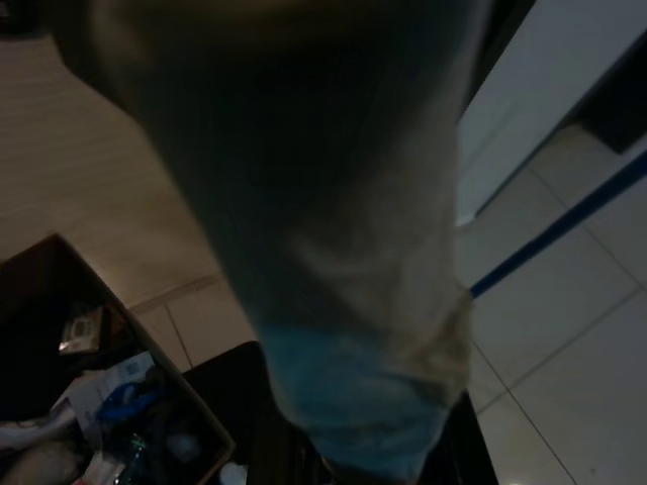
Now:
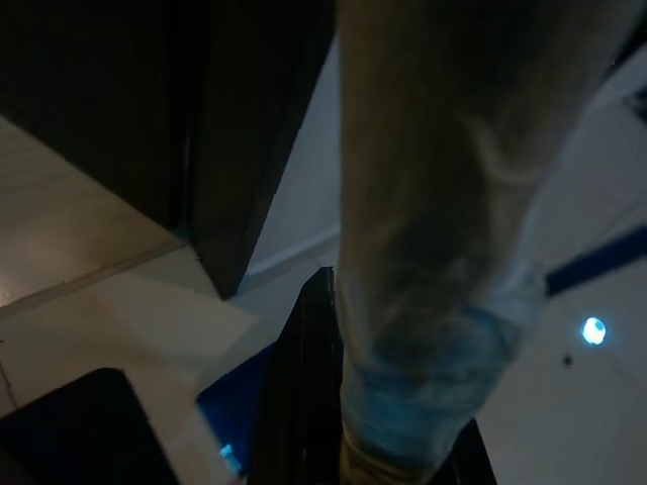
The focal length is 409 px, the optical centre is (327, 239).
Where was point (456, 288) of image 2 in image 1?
on the gripper
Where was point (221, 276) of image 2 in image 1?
hidden
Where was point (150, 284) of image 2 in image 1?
hidden
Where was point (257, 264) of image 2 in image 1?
hidden
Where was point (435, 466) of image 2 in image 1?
on the gripper
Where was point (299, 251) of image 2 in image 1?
hidden
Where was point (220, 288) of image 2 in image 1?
hidden
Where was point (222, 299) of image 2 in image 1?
hidden
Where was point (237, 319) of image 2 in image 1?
hidden
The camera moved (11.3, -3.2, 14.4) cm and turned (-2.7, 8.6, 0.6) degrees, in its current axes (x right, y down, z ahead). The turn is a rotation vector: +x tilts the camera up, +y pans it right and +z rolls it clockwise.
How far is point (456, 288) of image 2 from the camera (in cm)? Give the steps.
Match in image 1: it moves with the camera, so can't triangulate
Estimated depth ≈ 6.0 cm
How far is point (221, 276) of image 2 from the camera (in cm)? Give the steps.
Match in image 1: hidden, so can't triangulate
Estimated depth ≈ 76.7 cm
